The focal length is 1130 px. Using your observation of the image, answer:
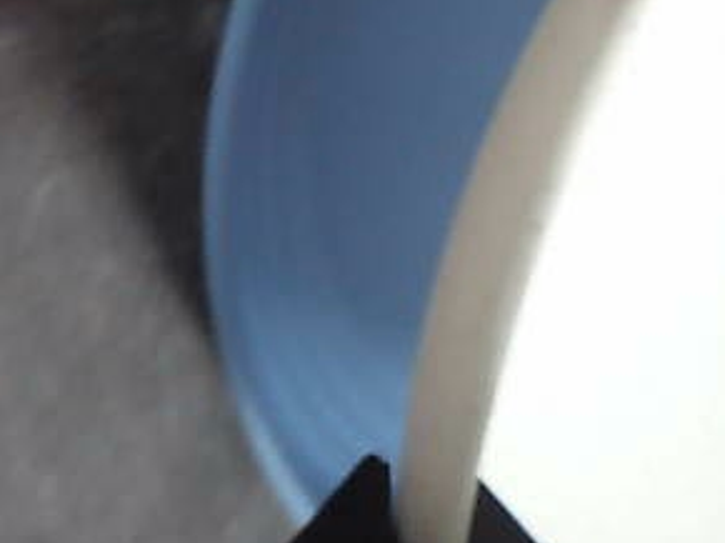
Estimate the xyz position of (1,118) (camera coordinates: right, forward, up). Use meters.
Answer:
(-0.055, 0.177, 0.024)

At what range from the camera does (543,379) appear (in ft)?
0.408

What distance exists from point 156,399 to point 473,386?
0.420ft

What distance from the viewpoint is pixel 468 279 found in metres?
0.086

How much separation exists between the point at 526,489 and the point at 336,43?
3.73 inches

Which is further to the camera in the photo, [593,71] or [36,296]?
[36,296]

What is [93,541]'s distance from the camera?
0.204m

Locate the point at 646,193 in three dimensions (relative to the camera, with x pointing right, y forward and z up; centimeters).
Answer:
(3.2, 12.7, 0.9)

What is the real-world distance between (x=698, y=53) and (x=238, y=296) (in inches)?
3.95

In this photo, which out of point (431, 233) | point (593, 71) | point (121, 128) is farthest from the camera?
point (431, 233)

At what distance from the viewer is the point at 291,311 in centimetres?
20.4

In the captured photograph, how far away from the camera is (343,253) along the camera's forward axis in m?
0.206

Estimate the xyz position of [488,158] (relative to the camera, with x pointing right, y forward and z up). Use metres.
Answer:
(0.010, 0.088, 0.009)

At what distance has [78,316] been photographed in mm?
192

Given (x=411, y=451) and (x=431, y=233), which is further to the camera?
(x=431, y=233)

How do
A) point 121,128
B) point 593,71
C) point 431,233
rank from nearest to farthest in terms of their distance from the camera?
1. point 593,71
2. point 121,128
3. point 431,233

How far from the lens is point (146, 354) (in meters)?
0.200

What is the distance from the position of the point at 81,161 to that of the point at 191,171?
0.019 metres

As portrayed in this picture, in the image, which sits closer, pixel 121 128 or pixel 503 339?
pixel 503 339

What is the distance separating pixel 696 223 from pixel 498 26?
0.084 meters

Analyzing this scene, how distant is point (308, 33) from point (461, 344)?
0.115 metres

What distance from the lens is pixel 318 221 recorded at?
201 millimetres

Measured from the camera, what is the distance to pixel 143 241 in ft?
0.637
